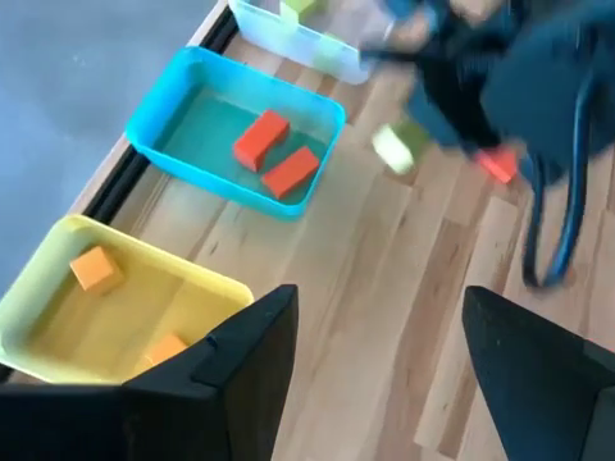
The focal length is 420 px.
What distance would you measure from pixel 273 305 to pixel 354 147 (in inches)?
16.12

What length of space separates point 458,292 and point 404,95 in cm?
25.0

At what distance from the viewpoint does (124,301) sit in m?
0.42

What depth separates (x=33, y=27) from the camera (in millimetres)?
1592

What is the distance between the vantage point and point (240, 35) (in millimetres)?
526

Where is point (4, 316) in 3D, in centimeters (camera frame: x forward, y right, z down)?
(35.9, -24.3, 7.0)

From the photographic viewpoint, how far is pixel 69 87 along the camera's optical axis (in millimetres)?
1503

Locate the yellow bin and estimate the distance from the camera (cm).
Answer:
(92, 307), 41.5 cm

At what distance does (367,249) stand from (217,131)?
215 mm

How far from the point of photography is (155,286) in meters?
0.42

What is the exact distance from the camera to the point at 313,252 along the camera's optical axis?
43.8 centimetres

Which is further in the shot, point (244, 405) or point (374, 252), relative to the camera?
point (374, 252)

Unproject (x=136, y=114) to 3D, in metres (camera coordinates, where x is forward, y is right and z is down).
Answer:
(0.411, -0.161, -0.110)

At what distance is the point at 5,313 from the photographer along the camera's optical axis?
0.36 meters

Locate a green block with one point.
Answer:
(300, 9)

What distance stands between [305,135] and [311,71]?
0.299 feet

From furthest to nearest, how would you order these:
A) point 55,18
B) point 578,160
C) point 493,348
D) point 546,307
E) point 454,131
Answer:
1. point 55,18
2. point 546,307
3. point 454,131
4. point 578,160
5. point 493,348

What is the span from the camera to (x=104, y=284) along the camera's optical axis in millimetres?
407

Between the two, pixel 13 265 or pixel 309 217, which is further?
pixel 13 265
